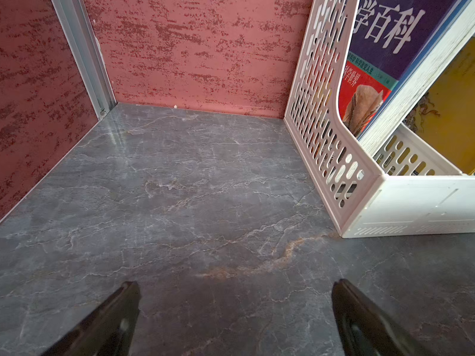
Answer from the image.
- Robot self-check: advance 8 centimeters in gripper direction; still short of the rack near (323, 147)?
a: Yes
b: No
- a
- How far above or below the gripper's pointing line does the purple book near (385, 40) sit in the in-hand camera?
a: 11.2 centimeters down
b: 11.2 centimeters up
- b
- How far sideways must you move the gripper to be aligned with the rack near (323, 147)?
a: 11.7 centimeters to the right
b: 11.7 centimeters to the left
- a
- How far must the jaws travel forward to reach the level of the purple book near (385, 40)?
a: 17.9 centimeters
b: 38.5 centimeters
c: 178.0 centimeters
d: 82.8 centimeters
- a
